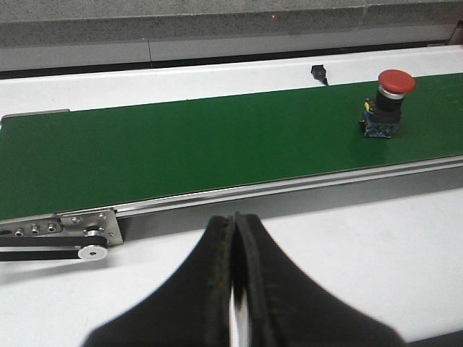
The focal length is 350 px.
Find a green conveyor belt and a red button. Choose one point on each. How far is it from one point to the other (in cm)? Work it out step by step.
Green conveyor belt: at (81, 159), depth ≈ 38.7 cm
Red button: at (396, 81), depth ≈ 37.2 cm
Offset across the image ≈ 34.4 cm
Depth offset = 38.7 − 37.2 = 1.5 cm
Total distance = √(offset across the image² + depth offset²) = √(34.4² + 1.5²) = 34.4 cm
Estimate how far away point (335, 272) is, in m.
0.384
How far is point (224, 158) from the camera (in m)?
0.395
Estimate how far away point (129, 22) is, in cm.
55.2
